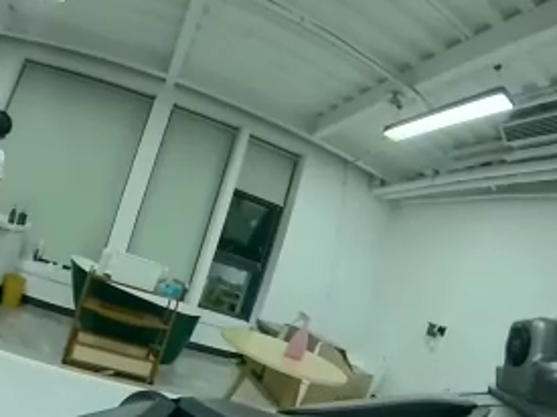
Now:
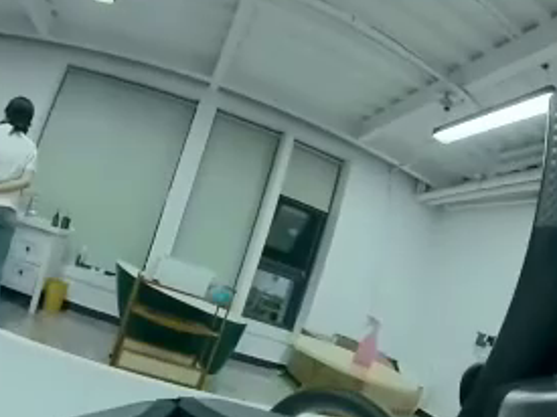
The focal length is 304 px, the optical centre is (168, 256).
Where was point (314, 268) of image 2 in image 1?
[270, 260]
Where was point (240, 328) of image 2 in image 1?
[193, 320]
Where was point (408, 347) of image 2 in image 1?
[360, 336]
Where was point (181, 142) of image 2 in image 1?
[137, 137]
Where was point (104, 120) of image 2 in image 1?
[61, 115]
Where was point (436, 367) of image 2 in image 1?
[389, 355]
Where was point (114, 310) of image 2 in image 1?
[70, 304]
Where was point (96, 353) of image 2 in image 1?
[52, 346]
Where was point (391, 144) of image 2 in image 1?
[346, 140]
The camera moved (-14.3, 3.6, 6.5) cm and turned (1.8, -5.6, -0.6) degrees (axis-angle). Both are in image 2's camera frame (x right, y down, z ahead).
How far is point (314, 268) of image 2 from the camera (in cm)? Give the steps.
Match in image 1: (270, 260)
Lens distortion: too large to triangulate
Depth ~ 322.3 cm
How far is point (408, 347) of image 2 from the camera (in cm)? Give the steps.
Match in image 1: (360, 336)
Lens distortion: too large to triangulate
Depth ~ 304.0 cm
